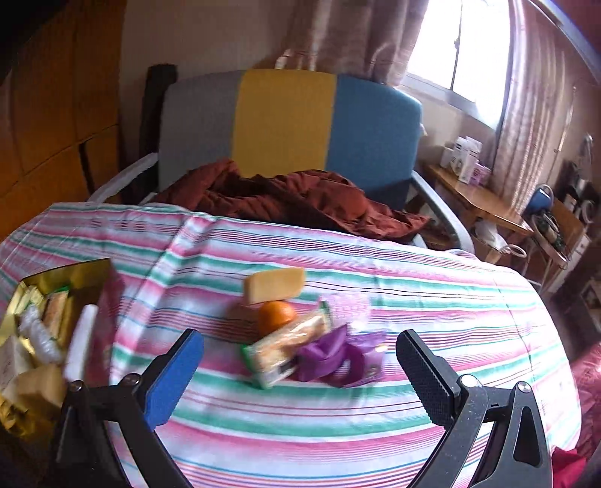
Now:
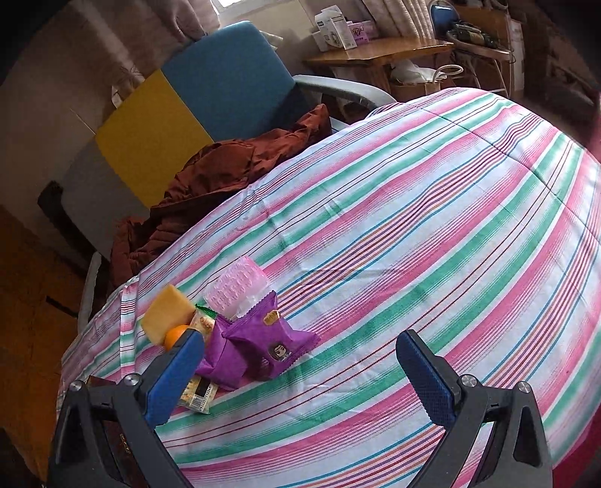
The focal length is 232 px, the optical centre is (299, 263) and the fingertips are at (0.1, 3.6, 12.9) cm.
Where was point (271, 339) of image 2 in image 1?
[374, 361]
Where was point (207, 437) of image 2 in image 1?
[248, 409]
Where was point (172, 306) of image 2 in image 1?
[293, 285]
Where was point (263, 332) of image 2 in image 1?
[372, 353]
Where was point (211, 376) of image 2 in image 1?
[313, 362]
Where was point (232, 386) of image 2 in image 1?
[307, 378]
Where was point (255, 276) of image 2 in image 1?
[364, 312]
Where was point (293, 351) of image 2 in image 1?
[375, 376]
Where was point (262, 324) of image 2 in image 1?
[373, 348]
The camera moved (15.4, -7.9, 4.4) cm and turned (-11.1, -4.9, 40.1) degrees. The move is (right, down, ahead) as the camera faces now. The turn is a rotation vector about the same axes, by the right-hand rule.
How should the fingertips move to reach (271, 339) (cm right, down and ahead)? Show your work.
Same point in image 1: (374, 361)
Lens distortion: too large to triangulate
Depth ≈ 17.7 cm
Right of the camera ≈ -2.2 cm
Down from the camera ≈ 6.1 cm
Offset = (right, down, depth) − fingertips = (-2.2, 6.1, 17.7) − (0.1, 3.6, 12.9) = (-2.3, 2.5, 4.8) cm
Between the fingers? no
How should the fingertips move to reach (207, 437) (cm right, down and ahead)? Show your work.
Same point in image 1: (248, 409)
Lens distortion: too large to triangulate
Depth ≈ 17.9 cm
Right of the camera ≈ -9.7 cm
Down from the camera ≈ 18.4 cm
Offset = (right, down, depth) − fingertips = (-9.7, 18.4, 17.9) − (0.1, 3.6, 12.9) = (-9.8, 14.8, 5.0) cm
Between the fingers? no
